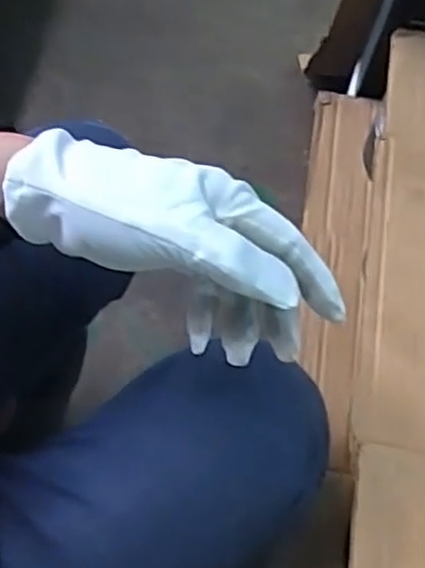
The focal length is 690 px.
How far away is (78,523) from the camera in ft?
1.435

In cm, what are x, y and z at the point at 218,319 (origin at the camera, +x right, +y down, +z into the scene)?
(0.3, 1.9, 38.1)

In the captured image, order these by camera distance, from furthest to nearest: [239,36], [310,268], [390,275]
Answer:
[239,36] → [390,275] → [310,268]

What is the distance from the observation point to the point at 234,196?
1.082 ft

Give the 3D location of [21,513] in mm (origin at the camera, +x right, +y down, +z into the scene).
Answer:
(-125, 149, 457)

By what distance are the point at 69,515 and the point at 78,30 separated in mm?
956

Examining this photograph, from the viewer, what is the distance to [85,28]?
118.0 centimetres

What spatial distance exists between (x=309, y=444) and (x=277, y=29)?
0.814m

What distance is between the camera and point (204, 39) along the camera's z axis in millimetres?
1129

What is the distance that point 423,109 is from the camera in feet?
1.979

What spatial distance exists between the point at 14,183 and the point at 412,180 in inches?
14.86

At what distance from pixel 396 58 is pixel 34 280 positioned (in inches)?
15.34

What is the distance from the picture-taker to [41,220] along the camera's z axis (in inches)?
12.61

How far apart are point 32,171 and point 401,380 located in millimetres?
323

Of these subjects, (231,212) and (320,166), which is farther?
(320,166)

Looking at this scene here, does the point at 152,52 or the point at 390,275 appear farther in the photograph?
the point at 152,52

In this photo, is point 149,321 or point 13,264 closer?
point 13,264

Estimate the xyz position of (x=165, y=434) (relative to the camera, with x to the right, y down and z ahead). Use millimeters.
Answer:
(-31, 98, 461)

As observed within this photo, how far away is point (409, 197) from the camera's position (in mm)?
581

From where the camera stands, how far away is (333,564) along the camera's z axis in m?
0.555

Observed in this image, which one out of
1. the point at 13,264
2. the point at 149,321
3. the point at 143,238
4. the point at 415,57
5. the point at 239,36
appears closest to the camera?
the point at 143,238

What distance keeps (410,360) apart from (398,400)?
3.1 centimetres

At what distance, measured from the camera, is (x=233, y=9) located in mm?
1176
